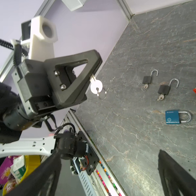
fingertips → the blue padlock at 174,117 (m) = 0.287
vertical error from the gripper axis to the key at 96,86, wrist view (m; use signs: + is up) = +0.026
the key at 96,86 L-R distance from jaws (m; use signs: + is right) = -0.017
